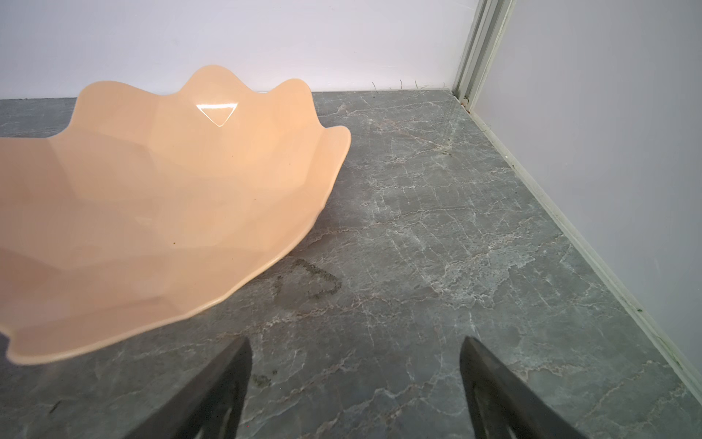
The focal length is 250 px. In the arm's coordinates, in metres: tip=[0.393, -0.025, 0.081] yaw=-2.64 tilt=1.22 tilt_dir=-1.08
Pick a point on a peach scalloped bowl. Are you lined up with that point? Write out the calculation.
Peach scalloped bowl: at (151, 190)
Spot straight below the gripper: (352, 391)
Error right in the image ~ -0.182 m
Error up in the image ~ 0.135 m
Image right, in the arm's axes = (cos(yaw), sin(yaw)) = (cos(-2.64), sin(-2.64)) = (-0.877, -0.481)
Image up, in the arm's axes = (-sin(yaw), cos(yaw)) = (0.481, -0.877)
Move = error right * image right + error up * image up = -0.182 * (-0.877, -0.481) + 0.135 * (0.481, -0.877) = (0.225, -0.031) m
New position = tip + move = (0.393, -0.025) + (0.225, -0.031) = (0.618, -0.056) m
Distance to move = sqrt(0.225**2 + (-0.031)**2) = 0.227 m
Lined up (within 0.02 m)? 0.227 >= 0.02, so no
